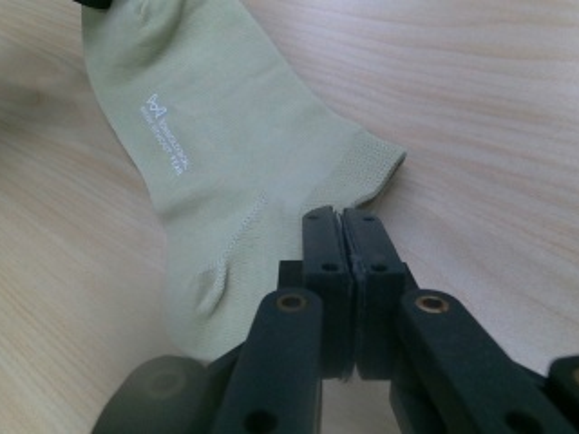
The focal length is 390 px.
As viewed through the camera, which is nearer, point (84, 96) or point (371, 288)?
point (371, 288)

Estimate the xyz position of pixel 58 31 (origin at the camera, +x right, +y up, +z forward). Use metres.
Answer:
(-0.145, 0.117, 0.251)

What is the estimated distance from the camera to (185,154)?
0.173 metres

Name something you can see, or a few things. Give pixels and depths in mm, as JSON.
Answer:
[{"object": "sock", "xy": [219, 154], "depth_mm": 169}, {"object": "ribbed cuff", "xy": [373, 167], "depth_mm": 137}]

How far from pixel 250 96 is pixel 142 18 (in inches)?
2.88

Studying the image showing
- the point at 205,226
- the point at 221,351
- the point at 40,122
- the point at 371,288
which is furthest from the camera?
the point at 40,122

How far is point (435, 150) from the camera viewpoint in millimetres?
148

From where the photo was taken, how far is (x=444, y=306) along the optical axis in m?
0.069

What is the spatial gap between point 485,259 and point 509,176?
0.034 m

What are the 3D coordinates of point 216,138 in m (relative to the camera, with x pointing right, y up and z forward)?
(-0.032, 0.035, 0.174)

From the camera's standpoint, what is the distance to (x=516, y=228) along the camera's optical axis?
127 millimetres

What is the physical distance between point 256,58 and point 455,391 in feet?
0.566

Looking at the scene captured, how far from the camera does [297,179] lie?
0.150 metres

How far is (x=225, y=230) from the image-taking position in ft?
0.477

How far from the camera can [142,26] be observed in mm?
199

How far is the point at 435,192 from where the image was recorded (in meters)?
0.140

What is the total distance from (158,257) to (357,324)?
9.9 centimetres

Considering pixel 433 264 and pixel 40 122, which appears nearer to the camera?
pixel 433 264
